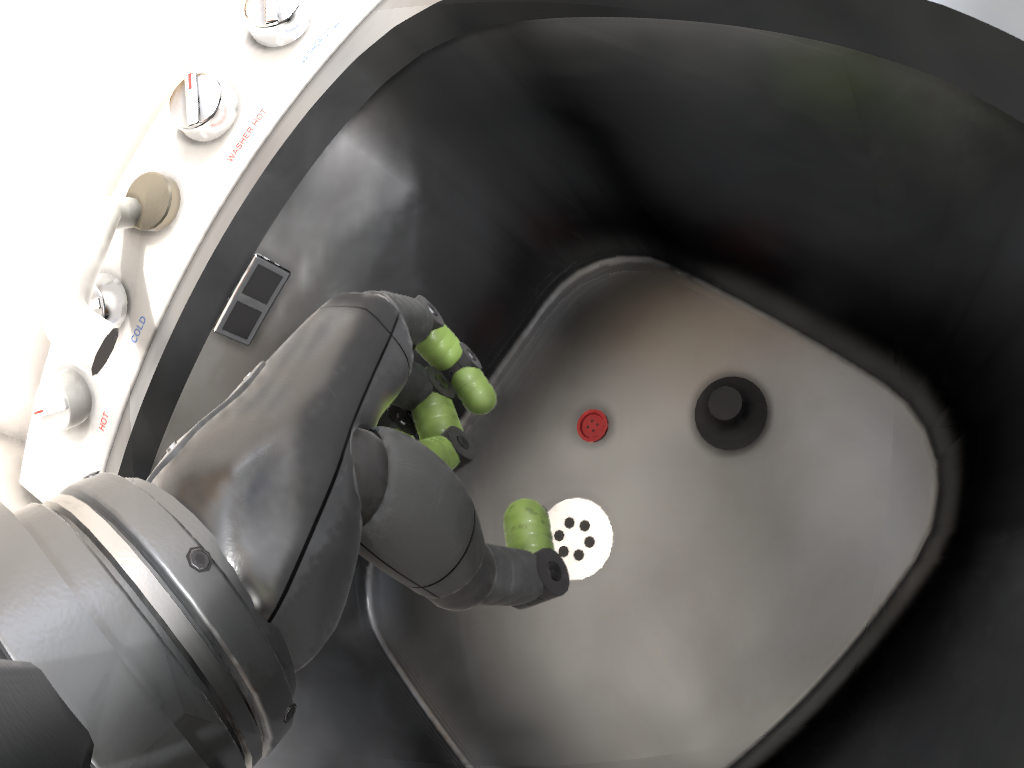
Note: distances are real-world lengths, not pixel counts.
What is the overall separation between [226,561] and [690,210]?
11.93 inches

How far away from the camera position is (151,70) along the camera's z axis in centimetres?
27.3

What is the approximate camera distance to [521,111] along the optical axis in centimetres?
28.1

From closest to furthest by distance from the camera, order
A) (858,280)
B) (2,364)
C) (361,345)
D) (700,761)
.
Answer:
(361,345), (858,280), (700,761), (2,364)

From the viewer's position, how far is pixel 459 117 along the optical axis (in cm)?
28.9

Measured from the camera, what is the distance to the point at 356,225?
1.016 ft

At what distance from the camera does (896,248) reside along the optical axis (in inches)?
6.25

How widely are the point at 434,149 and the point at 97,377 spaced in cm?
31.4

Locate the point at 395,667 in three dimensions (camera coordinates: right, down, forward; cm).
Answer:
(-11.9, 28.9, 42.8)

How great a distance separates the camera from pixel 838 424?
0.951ft

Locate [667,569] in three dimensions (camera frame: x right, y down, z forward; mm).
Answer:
(115, 137, 329)

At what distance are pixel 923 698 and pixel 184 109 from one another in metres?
0.475

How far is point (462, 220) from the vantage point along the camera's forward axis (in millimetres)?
360

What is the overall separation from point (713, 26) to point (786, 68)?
2.9 cm

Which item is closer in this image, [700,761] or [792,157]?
[792,157]

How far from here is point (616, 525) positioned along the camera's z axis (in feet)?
1.190

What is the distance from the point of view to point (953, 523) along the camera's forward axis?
0.189 metres

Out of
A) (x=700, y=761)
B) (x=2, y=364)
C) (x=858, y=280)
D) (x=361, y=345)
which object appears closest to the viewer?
(x=361, y=345)

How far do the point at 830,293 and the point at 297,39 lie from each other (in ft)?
1.270

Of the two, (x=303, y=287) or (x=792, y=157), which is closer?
(x=792, y=157)

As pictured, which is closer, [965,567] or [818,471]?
[965,567]

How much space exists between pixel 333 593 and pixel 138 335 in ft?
1.084

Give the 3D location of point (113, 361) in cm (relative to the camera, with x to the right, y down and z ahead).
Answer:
(-30.6, -1.7, 28.5)
